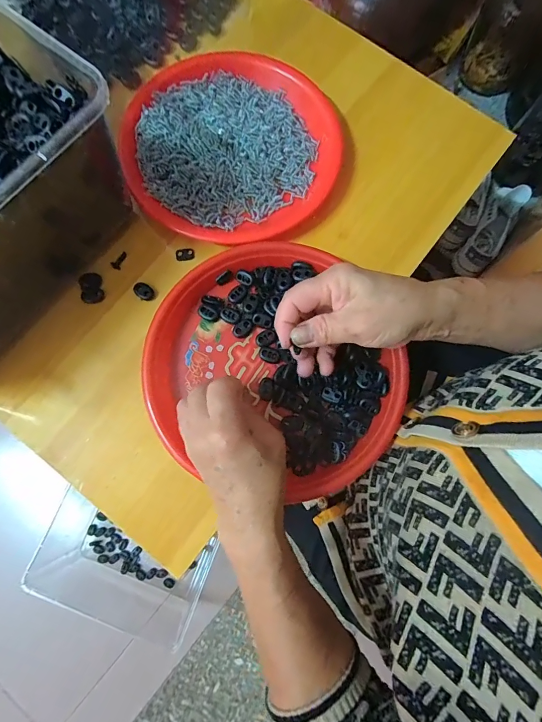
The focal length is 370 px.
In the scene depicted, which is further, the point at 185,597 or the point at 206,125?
the point at 185,597

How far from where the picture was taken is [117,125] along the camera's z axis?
0.395 meters

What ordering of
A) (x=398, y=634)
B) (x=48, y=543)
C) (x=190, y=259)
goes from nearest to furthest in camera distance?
(x=398, y=634), (x=190, y=259), (x=48, y=543)

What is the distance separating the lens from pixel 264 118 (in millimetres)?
406

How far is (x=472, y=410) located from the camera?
246 mm

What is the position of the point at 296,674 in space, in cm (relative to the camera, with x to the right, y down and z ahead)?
(1.7, 21.4, 24.7)

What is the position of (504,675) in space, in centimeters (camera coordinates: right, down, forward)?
(10.3, 13.9, 16.0)

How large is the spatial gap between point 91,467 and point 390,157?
460 millimetres

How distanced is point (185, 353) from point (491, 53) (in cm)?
123.8

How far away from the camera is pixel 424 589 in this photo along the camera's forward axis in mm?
201

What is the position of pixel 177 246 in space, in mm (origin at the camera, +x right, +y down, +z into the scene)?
(-97, -119, 381)

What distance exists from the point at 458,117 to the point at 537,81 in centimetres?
88.3

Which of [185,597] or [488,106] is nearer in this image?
[185,597]

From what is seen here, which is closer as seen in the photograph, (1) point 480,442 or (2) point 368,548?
(1) point 480,442

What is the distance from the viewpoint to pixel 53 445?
331mm

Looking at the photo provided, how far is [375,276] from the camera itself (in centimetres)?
25.9

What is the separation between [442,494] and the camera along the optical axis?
0.225 metres

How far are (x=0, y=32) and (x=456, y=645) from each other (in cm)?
52.1

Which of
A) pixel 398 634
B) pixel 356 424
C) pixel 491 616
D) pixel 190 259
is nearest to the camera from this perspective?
pixel 491 616

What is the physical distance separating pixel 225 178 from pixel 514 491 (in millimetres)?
372

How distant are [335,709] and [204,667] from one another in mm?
665

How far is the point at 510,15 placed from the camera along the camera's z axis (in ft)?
2.896

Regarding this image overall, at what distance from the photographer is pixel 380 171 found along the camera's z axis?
0.425 metres
